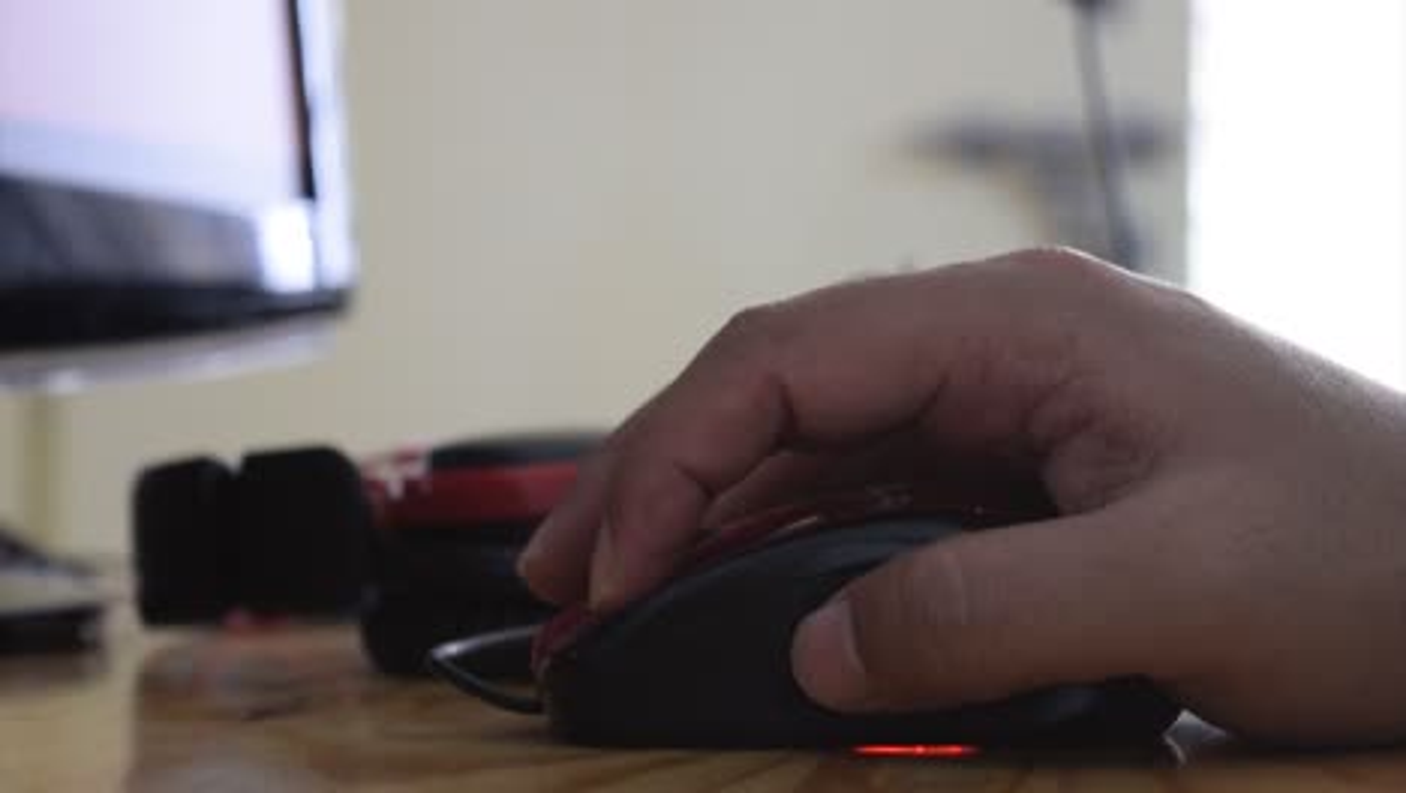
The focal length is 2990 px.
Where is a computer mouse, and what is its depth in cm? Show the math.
Position in the image: (749, 629)
Edges: (539, 641), (1176, 707)
Apparent size = √((1176 - 539)² + (707 - 641)²) = 640 px
Actual size ≈ 11.5 cm
Depth = focal length × actual size / apparent size = 2990 × 11.5 / 640 = 53.7 cm
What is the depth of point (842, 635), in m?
0.52
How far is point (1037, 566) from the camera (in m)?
0.51
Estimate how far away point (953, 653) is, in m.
0.50
